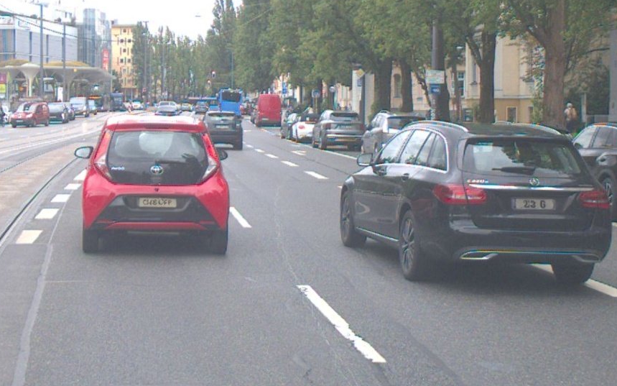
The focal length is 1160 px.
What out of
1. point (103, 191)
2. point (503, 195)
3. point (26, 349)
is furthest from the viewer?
point (103, 191)

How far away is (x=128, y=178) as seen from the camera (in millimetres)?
11905

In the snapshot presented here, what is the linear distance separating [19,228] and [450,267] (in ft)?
22.3

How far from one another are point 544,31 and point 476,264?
29.8m

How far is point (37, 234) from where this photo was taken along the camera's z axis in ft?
46.9

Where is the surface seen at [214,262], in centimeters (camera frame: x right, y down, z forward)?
(-98, 68, 1207)

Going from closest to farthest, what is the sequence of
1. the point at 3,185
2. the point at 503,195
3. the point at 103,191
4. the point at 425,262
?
the point at 503,195
the point at 425,262
the point at 103,191
the point at 3,185

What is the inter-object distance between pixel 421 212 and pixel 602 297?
1769mm

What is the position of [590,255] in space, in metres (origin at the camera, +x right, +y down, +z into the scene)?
(2.37, 0.49, 10.06)

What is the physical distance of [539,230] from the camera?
10.0 m

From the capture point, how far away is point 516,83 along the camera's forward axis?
6698cm

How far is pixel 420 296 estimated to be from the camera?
33.3 feet

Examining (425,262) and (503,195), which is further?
(425,262)

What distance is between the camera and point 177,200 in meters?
12.0

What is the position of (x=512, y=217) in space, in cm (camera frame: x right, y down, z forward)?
(170, 19, 994)

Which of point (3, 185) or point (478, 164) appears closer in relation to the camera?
point (478, 164)

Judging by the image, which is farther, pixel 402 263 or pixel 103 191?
pixel 402 263

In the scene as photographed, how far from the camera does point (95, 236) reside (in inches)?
472

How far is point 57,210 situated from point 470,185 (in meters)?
9.13

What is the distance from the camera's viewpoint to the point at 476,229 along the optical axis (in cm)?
1000

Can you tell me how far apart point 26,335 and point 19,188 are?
1435cm

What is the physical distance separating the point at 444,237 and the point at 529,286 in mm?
1187

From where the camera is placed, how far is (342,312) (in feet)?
30.5
